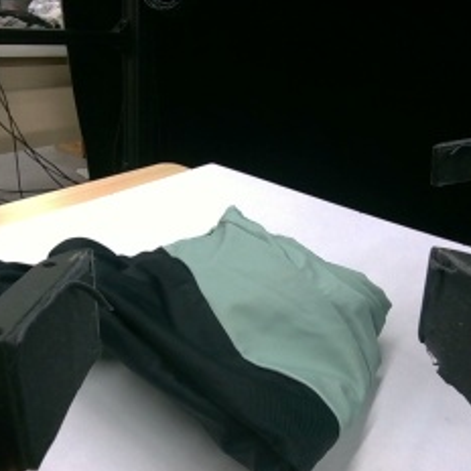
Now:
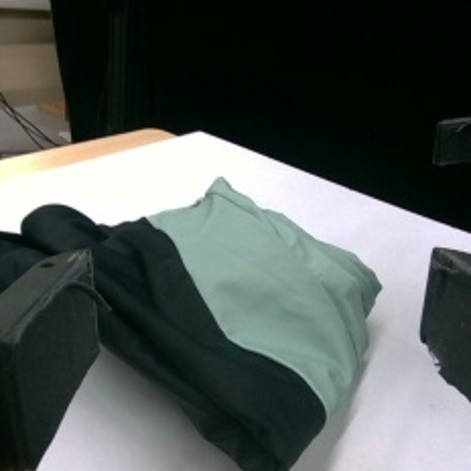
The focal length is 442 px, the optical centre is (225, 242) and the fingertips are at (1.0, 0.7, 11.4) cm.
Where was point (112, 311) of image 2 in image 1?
[132, 333]
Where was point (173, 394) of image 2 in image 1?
[193, 409]
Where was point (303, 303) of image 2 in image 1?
[314, 322]
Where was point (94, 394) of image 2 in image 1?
[118, 414]
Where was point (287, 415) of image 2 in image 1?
[301, 426]
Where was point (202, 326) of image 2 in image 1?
[219, 346]
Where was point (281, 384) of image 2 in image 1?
[295, 398]
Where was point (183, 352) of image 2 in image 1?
[201, 369]
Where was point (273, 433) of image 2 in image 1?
[287, 442]
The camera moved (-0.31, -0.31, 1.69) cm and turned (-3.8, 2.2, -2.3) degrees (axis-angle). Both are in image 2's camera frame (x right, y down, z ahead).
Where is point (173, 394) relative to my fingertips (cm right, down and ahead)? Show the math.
In image 1: (193, 409)
Lens distortion: small
With the camera's turn undone = (193, 409) rotated by (3.8, -2.2, 2.3) degrees = (171, 375)
Shift in y = 375 - 394 = -19 px
Pixels from centre = 375 - 242 = 133 px
Depth = (focal length × move down - pixels from centre × move ahead) / shift = (442 × (-0.31) - 133 × 1.69) / (-19) = (-137.02 - 224.77) / (-19) = -361.79 / (-19) = 19.0 cm
Right of the camera = (x - centre x) × depth / focal length = (173 - 225) × 19.0 / 442 = -2.2 cm
Down from the camera = (y - centre y) × depth / focal length = (394 - 242) × 19.0 / 442 = 6.5 cm
Offset = (right, down, depth) - fingertips = (-2.2, 6.5, 19.0) - (1.0, 0.7, 11.4) = (-3.2, 5.8, 7.6) cm
If I closed now, would that point be between the fingertips? no
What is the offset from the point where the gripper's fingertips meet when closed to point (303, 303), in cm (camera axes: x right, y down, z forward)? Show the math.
In image 1: (314, 322)
Lens distortion: small
With the camera's turn undone = (314, 322) rotated by (3.8, -2.2, 2.3) degrees = (293, 295)
Shift in x = 293 - 303 = -10 px
Pixels from centre = 293 - 225 = 68 px
Depth = (focal length × move right - pixels from centre × move ahead) / shift = (442 × (-0.31) - 68 × 1.69) / (-10) = (-137.02 - 114.92) / (-10) = -251.94 / (-10) = 25.2 cm
Right of the camera = (x - centre x) × depth / focal length = (303 - 225) × 25.2 / 442 = 4.4 cm
Down from the camera = (y - centre y) × depth / focal length = (303 - 242) × 25.2 / 442 = 3.5 cm
Offset = (right, down, depth) - fingertips = (4.4, 3.5, 25.2) - (1.0, 0.7, 11.4) = (3.4, 2.8, 13.8) cm
If I closed now, would that point be between the fingertips? no
